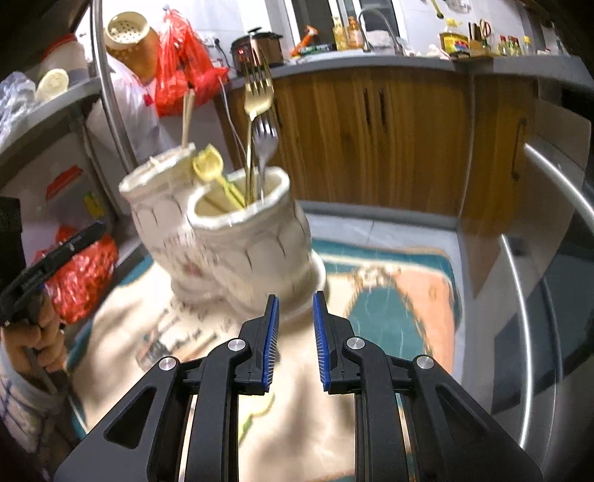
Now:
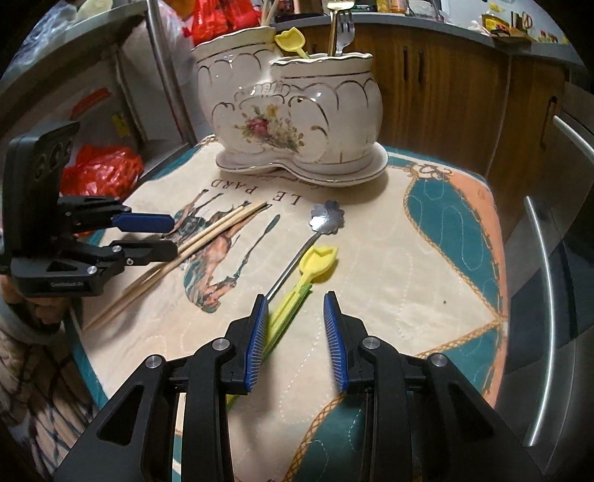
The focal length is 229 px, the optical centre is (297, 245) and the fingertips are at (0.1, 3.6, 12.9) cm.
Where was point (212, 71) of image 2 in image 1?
[140, 218]
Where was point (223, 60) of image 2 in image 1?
[146, 207]
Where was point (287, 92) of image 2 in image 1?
[203, 250]
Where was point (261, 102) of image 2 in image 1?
[188, 249]
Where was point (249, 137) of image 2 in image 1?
[188, 274]
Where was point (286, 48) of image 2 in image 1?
[205, 176]
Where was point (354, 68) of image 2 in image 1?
[260, 224]
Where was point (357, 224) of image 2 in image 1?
[297, 352]
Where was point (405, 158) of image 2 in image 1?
[351, 261]
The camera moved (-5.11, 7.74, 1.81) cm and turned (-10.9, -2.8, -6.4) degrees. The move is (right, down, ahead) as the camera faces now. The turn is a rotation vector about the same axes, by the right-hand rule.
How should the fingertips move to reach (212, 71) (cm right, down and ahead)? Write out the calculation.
In image 1: (140, 218)
Lens distortion: too large to triangulate
Depth by eye ≈ 14.3 cm
Right of the camera ≈ -7.2 cm
Down from the camera ≈ -14.7 cm
From the fingertips = (right, down, depth) − fingertips = (-7.2, -14.7, 14.3) − (0.1, 3.6, 12.9) = (-7.3, -18.3, 1.4) cm
Would the fingertips close on that exact spot? no
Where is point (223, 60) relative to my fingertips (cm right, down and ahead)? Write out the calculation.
In image 1: (146, 207)
Lens distortion: too large to triangulate
Depth by eye ≈ 13.5 cm
Right of the camera ≈ -6.1 cm
Down from the camera ≈ -15.2 cm
From the fingertips = (right, down, depth) − fingertips = (-6.1, -15.2, 13.5) − (0.1, 3.6, 12.9) = (-6.2, -18.8, 0.6) cm
Would the fingertips close on that exact spot? no
